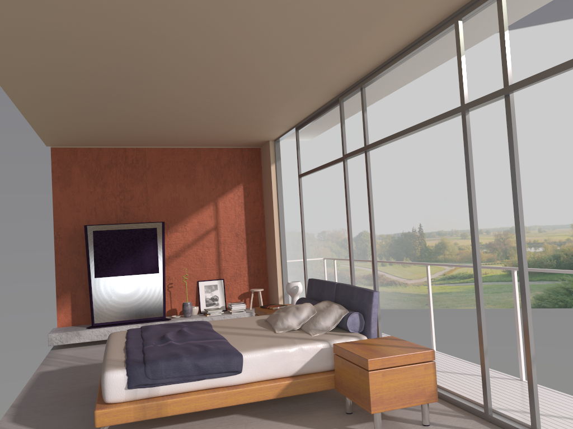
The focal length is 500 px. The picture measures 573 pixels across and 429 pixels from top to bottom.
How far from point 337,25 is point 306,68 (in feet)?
3.31

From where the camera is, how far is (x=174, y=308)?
8392 mm

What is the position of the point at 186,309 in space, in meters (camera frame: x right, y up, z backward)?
(-1.63, -1.55, -8.05)

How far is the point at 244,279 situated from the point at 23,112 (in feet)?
14.5

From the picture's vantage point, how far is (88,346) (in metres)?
7.54

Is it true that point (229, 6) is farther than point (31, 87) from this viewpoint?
No

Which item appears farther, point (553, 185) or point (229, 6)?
point (553, 185)

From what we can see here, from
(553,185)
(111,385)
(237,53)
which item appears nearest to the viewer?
(111,385)

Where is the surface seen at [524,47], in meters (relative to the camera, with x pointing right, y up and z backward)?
(10.78, 7.60, -22.51)

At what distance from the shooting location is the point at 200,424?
4.02 metres

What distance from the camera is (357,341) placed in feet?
13.7

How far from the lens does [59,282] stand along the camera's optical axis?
7.87 metres

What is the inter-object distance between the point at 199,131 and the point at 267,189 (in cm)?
179

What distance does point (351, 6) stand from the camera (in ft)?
12.1

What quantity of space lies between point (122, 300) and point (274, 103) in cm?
394

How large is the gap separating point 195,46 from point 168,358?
8.53 feet

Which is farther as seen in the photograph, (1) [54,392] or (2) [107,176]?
(2) [107,176]

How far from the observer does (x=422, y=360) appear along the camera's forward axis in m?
3.70

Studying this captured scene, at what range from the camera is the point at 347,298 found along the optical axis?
16.3 feet

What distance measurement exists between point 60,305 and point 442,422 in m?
6.28

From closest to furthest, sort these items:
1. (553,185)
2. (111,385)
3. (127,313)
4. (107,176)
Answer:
(111,385) < (127,313) < (107,176) < (553,185)

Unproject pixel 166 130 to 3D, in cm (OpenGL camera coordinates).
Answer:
(-178, 124, -735)

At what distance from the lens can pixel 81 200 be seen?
26.4 ft
